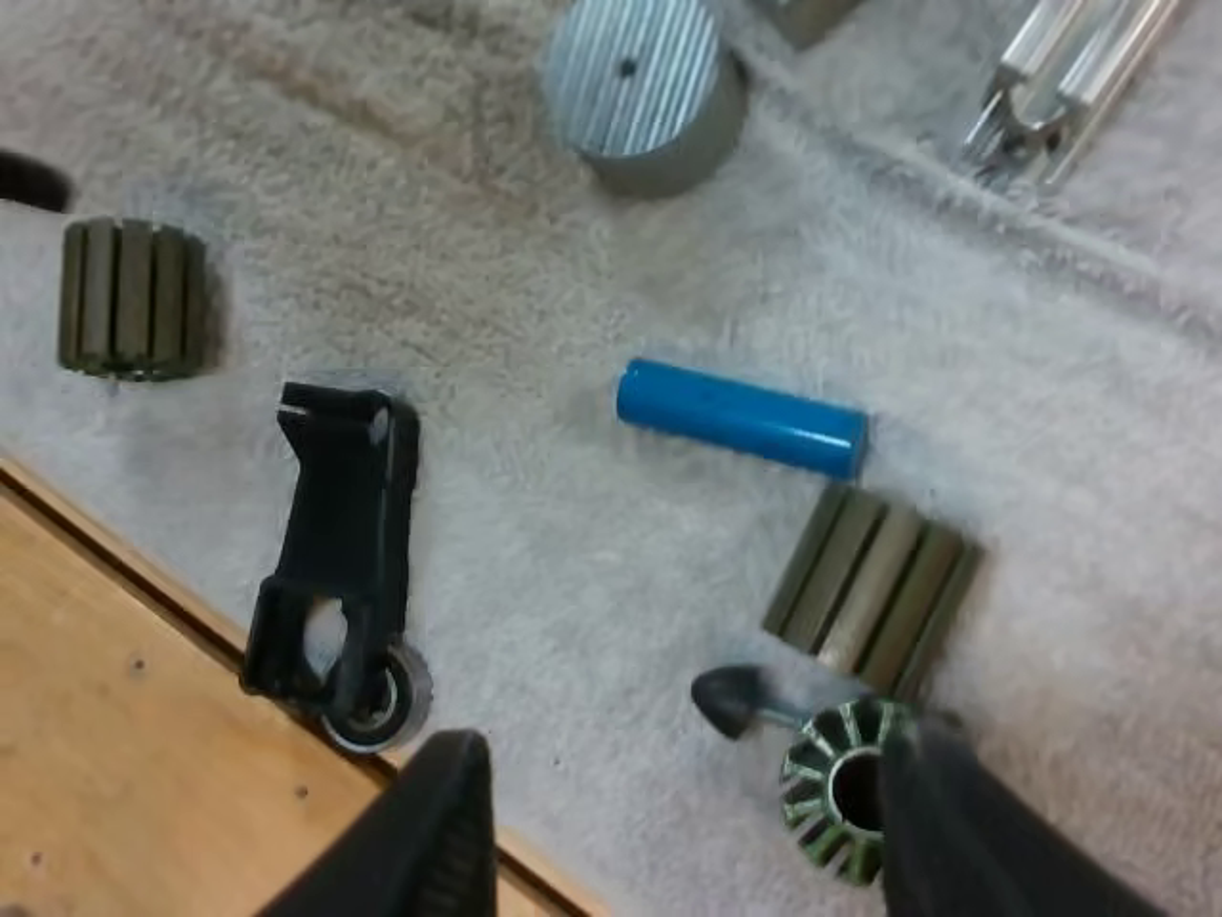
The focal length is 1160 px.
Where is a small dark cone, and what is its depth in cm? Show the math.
Location: (736, 698)
Edges: (737, 665), (752, 725)
Apparent span = √((752 − 737)² + (725 − 665)²) = 62 px
True span ≈ 1.5 cm
Distance = focal length × true span ÷ apparent span = 1160 × 1.5 ÷ 62 = 28.1 cm
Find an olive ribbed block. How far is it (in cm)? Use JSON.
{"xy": [869, 587], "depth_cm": 27.2}
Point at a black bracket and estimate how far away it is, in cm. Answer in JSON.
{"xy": [335, 564], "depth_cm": 32.9}
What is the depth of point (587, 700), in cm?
31.5
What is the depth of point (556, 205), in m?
0.339
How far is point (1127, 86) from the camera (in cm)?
29.3
